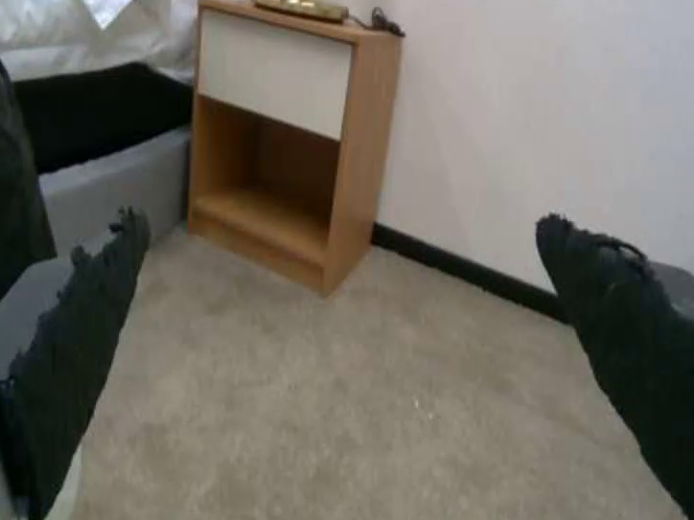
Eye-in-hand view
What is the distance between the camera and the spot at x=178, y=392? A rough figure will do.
The spot at x=178, y=392 sits about 0.75 m away.

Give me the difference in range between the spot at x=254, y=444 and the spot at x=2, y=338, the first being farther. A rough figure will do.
My estimate is 0.63 m.

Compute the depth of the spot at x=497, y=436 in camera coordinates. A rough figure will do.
Looks like 0.84 m.

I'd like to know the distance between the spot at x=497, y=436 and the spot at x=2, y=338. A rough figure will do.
Around 0.86 m.

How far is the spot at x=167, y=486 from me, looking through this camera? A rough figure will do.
0.62 m or so.

